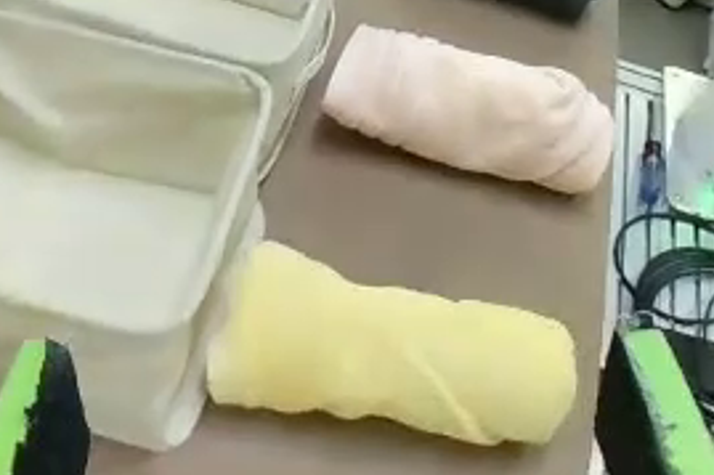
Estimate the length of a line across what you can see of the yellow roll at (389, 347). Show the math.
Physical size: about 22.5 cm
Opposite edges: (227, 321), (578, 379)
Size in the image = sqrt((578 - 227)^2 + (379 - 321)^2) = 356 px
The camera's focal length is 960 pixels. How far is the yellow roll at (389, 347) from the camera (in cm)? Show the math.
Depth = focal length * physical size / size in the image = 960 * 22.5 / 356 = 60.7 cm
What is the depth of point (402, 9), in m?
0.924
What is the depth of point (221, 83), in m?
0.638
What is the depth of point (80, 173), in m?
0.702
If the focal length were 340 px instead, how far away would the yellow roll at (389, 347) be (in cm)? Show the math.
Depth = focal length * physical size / size in the image = 340 * 22.5 / 356 = 21.5 cm
